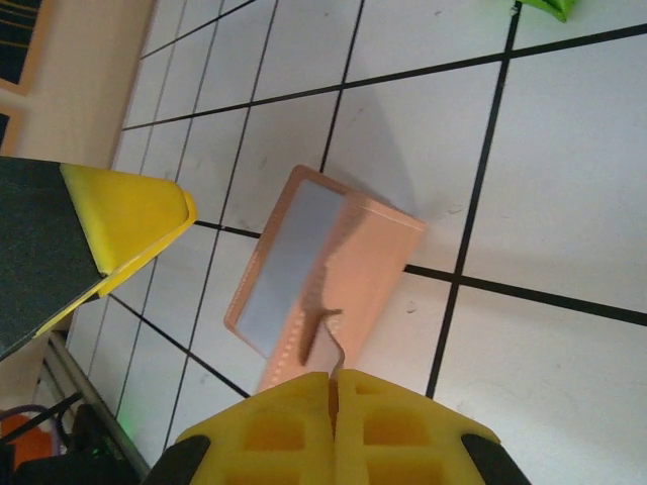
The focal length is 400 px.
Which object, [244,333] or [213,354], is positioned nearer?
[244,333]

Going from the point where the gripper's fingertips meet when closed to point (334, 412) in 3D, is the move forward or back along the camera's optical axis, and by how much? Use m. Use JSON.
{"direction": "back", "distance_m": 0.022}

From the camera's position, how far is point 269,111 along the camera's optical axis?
0.294 meters

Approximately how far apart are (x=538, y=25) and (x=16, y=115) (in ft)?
2.016

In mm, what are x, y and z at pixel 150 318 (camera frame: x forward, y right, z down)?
(365, -159, 66)

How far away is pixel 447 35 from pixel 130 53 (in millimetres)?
563

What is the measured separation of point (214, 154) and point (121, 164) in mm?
236

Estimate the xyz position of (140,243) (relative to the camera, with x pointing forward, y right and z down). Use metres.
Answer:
(0.124, -0.057, -0.001)

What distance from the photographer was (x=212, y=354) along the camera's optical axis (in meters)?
0.284

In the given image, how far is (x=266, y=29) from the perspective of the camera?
1.049 feet

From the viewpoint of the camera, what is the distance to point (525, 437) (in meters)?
0.140

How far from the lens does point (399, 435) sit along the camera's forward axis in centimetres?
7.2

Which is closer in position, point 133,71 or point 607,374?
point 607,374

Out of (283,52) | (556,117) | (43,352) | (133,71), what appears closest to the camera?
(556,117)

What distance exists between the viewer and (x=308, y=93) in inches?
10.43

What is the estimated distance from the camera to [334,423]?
67 mm

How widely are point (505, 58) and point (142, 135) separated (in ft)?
1.397

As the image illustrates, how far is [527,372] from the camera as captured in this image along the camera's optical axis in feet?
0.471

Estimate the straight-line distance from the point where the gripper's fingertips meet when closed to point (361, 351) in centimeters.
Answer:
10.6

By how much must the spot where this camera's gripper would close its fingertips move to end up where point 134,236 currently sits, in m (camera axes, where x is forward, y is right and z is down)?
(0.030, -0.060, -0.037)

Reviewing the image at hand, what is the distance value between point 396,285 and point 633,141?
104 mm

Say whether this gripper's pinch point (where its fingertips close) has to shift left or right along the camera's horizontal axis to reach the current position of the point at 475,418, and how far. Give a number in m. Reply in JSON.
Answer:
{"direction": "right", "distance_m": 0.057}

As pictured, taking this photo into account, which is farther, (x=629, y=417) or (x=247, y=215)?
(x=247, y=215)

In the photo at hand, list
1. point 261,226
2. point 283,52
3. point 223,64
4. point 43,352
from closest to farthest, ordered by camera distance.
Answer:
point 261,226
point 283,52
point 223,64
point 43,352

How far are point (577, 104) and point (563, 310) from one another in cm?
7.8

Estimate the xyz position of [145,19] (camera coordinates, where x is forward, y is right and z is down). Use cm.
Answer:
(59.2, -26.7, -34.0)

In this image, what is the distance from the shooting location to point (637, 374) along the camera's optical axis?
0.123 meters
